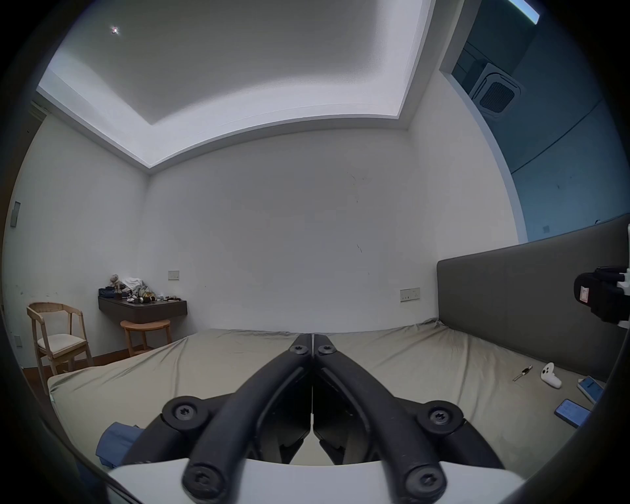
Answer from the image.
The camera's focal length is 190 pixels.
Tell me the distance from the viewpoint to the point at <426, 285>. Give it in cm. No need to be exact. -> 135
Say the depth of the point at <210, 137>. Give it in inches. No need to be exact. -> 65
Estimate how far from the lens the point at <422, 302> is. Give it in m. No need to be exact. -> 1.33
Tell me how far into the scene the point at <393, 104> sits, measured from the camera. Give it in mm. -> 1408
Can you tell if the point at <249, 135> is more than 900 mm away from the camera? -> yes
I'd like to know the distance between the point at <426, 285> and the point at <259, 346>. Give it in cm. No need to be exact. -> 135
